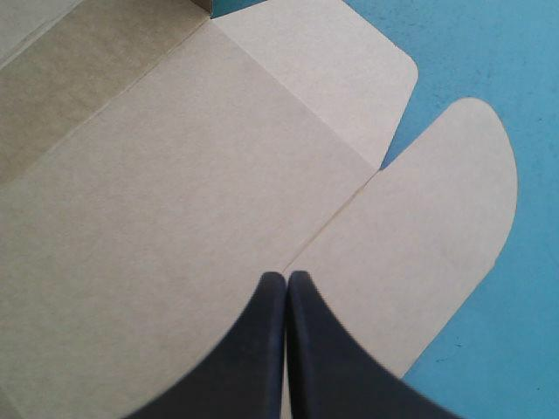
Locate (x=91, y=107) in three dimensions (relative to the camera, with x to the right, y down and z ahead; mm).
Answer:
(-148, -64, 343)

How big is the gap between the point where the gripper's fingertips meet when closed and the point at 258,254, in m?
0.193

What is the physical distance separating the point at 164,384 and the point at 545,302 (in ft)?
0.905

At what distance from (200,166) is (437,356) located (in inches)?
8.59

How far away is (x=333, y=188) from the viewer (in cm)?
33.8

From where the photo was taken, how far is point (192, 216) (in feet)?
1.053

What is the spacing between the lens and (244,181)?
0.333 meters

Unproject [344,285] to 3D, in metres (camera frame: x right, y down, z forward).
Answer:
(0.047, 0.069, 0.309)

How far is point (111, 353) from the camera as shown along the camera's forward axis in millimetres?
285

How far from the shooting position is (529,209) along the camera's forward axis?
352mm

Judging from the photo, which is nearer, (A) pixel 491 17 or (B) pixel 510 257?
(B) pixel 510 257

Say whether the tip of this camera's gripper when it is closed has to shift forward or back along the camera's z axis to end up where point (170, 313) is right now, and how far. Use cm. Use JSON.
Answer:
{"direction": "forward", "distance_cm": 17.4}

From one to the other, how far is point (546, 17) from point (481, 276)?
0.974ft

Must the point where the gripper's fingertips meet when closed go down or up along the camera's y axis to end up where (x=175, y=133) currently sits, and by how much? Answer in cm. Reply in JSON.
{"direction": "up", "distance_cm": 7.7}

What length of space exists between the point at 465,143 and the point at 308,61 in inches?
5.96

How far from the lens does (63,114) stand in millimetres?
338

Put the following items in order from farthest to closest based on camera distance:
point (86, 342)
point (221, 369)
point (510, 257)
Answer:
1. point (510, 257)
2. point (86, 342)
3. point (221, 369)

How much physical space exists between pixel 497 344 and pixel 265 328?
0.279 m

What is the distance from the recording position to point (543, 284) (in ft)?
1.069

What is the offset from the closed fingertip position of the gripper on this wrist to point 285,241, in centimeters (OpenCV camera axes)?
(0.3, 0.7, 19.7)

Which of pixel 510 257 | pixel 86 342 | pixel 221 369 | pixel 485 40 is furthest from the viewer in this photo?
pixel 485 40

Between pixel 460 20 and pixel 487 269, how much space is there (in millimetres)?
254

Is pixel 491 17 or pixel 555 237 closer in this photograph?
pixel 555 237

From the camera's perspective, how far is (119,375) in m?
0.280

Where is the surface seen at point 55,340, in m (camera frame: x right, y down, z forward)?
(-0.146, 0.099, 0.285)

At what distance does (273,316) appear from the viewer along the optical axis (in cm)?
9.3

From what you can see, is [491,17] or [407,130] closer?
[407,130]
